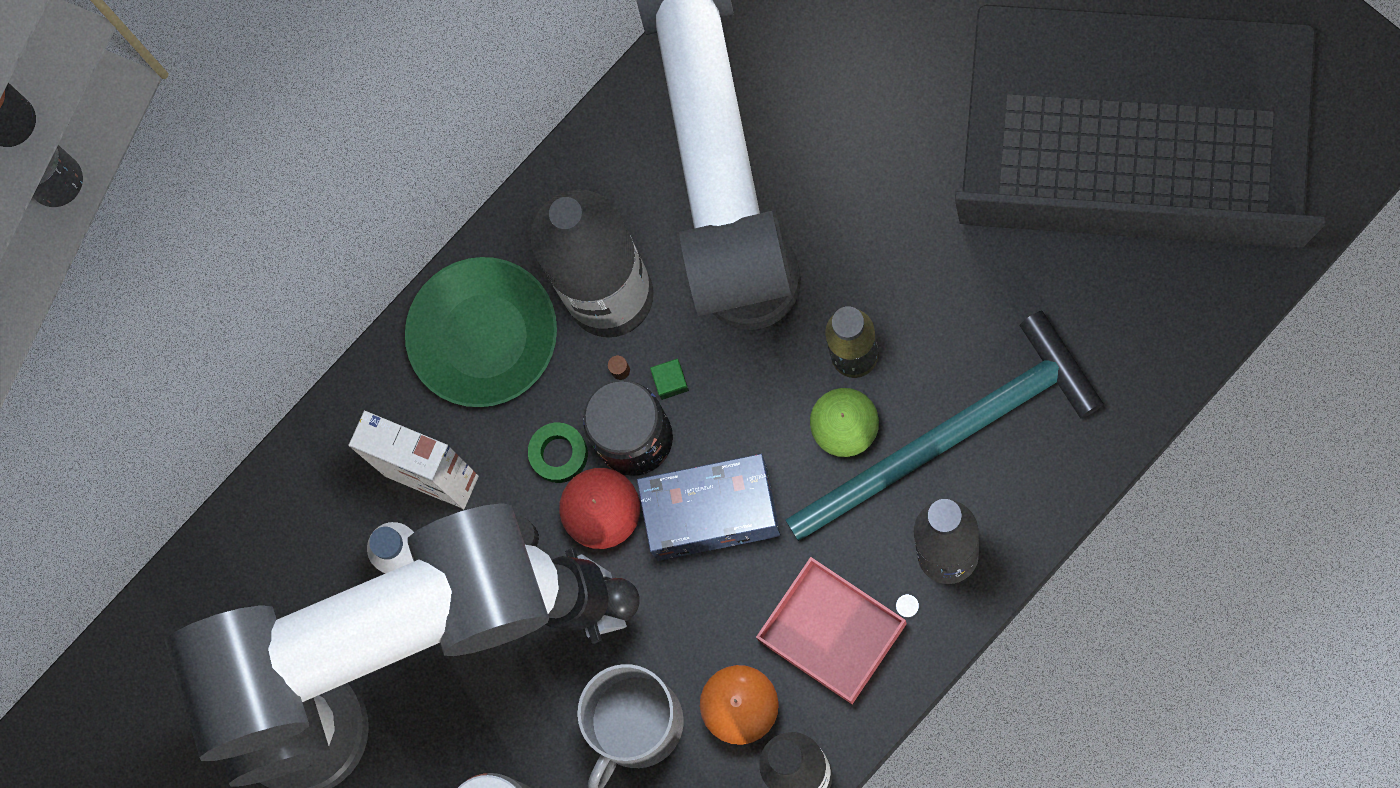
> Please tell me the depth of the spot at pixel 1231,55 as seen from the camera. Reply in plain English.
Close to 284 cm.
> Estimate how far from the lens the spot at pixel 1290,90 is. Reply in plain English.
I'd say 282 cm.
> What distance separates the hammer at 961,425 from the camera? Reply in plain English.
Estimated at 277 cm.
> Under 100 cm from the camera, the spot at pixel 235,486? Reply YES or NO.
NO
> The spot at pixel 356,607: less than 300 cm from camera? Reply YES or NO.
YES
